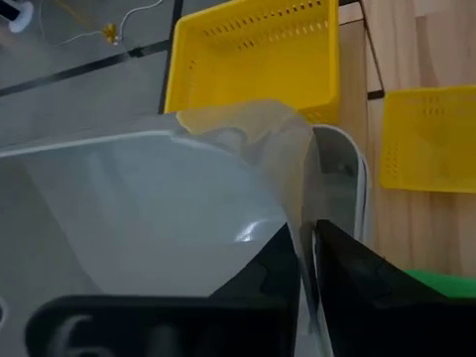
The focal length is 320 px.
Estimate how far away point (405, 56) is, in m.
0.425
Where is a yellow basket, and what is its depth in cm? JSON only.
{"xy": [470, 142], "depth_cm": 36.5}
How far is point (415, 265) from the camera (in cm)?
35.9
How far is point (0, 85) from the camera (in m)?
2.751
